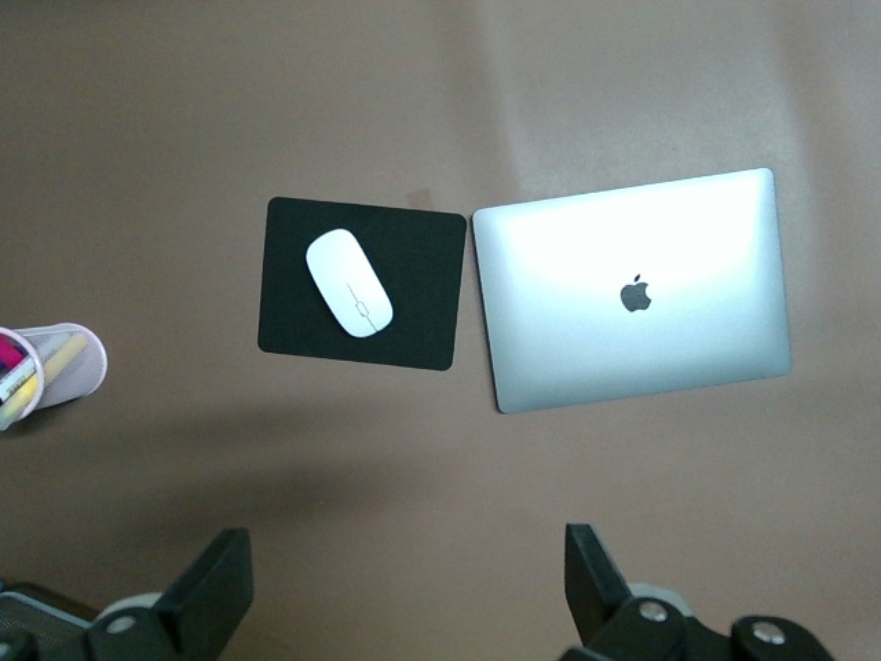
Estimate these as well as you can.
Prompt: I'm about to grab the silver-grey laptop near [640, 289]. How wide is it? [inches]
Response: About 8.2 in, judging by the image.

